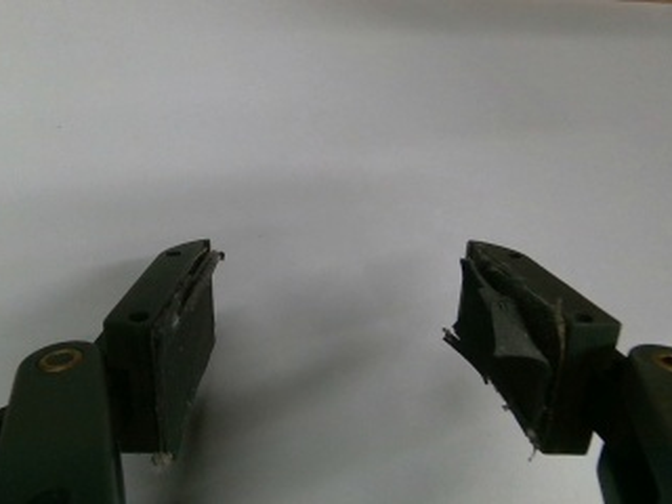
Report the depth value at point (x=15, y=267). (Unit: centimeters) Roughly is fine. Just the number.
10
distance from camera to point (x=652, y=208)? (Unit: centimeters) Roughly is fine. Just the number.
20
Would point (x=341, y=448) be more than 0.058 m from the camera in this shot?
yes
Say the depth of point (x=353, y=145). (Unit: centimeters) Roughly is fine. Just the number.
16
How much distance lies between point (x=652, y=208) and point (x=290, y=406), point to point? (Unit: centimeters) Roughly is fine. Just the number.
18
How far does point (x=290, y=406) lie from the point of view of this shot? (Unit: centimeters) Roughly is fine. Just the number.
11
